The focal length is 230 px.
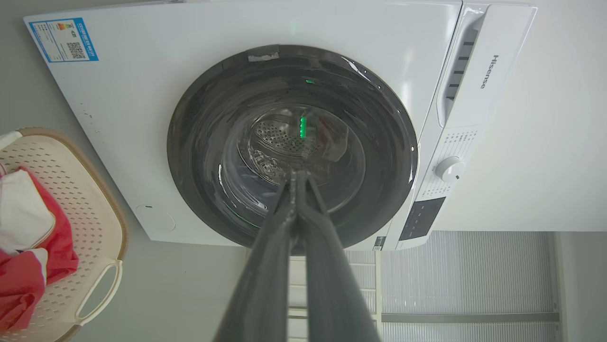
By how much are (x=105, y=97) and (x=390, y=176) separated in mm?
574

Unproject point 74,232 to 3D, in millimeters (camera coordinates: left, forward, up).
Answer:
(455, 444, -139)

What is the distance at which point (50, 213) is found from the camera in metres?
0.393

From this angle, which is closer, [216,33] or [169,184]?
[216,33]

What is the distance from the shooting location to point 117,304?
59.7 centimetres

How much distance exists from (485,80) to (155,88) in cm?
57.7

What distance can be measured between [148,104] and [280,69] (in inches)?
10.82

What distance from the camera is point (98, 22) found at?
36.1 centimetres

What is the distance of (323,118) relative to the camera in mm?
434

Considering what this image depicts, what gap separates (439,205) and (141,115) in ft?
2.303

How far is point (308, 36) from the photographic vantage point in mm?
342

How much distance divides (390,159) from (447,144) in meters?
0.131

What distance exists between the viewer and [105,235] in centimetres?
45.3

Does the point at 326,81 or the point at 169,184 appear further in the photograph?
the point at 169,184

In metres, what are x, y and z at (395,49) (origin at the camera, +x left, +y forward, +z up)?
(-0.138, 0.339, 0.169)

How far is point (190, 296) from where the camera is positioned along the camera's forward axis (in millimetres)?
950

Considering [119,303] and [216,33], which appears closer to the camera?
[216,33]

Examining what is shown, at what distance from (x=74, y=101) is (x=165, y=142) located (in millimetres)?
199

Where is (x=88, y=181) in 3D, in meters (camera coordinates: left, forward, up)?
(0.372, 0.392, -0.031)

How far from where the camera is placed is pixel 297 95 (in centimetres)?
38.0

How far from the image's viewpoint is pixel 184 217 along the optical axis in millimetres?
625
